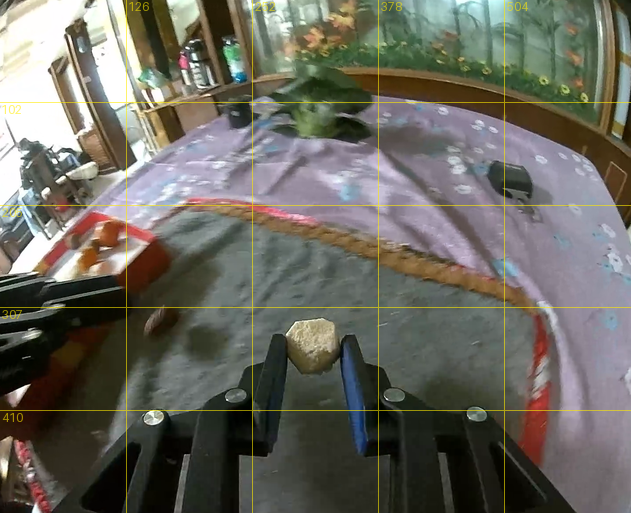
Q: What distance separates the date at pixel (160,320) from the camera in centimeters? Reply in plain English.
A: From the lens, the date at pixel (160,320) is about 18.7 cm away.
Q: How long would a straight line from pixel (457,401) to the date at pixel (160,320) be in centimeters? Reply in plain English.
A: The real-world distance between pixel (457,401) and the date at pixel (160,320) is approximately 21.6 cm.
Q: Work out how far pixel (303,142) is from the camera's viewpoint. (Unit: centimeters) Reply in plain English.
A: The camera sees pixel (303,142) at a depth of 36.8 cm.
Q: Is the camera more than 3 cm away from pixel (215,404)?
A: yes
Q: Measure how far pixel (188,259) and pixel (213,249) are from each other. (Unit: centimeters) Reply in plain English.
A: Between pixel (188,259) and pixel (213,249), the distance is 2.5 cm.
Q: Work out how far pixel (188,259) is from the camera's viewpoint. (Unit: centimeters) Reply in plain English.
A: The camera depth at pixel (188,259) is 23.2 cm.
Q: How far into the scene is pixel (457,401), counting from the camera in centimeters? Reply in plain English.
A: From where the picture was taken, pixel (457,401) is about 12.2 cm away.
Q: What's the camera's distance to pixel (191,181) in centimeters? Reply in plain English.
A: From the look of it, pixel (191,181) is 36.6 cm from the camera.
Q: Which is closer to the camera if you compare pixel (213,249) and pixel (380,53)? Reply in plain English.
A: Between pixel (380,53) and pixel (213,249), the nearer to the camera turns out to be pixel (213,249).
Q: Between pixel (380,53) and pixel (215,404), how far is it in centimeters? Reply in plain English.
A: The real-world distance between pixel (215,404) and pixel (380,53) is approximately 137.7 cm.
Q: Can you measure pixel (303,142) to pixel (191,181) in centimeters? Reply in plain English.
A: Pixel (191,181) lies at a distance from pixel (303,142) of about 17.4 cm.
